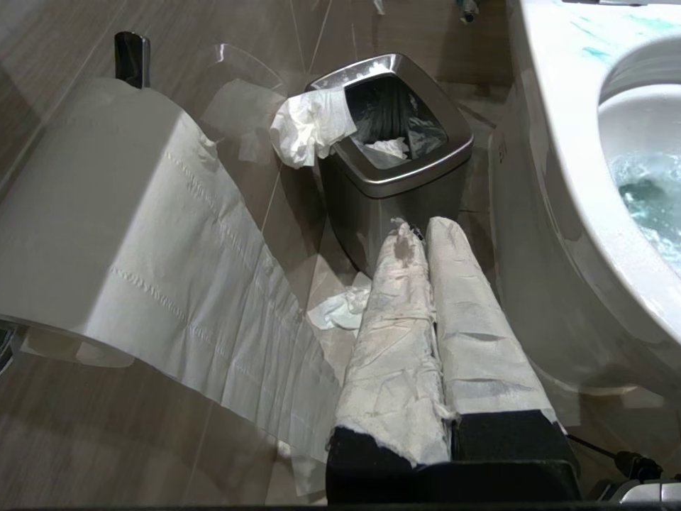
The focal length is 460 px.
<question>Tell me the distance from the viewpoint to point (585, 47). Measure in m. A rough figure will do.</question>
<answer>0.47 m, roughly.</answer>
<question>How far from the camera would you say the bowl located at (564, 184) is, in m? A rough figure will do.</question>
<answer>0.40 m, roughly.</answer>
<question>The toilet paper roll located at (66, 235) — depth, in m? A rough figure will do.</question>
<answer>Roughly 0.17 m.</answer>
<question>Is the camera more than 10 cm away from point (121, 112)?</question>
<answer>Yes.</answer>
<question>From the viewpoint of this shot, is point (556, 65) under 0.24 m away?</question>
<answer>No.</answer>
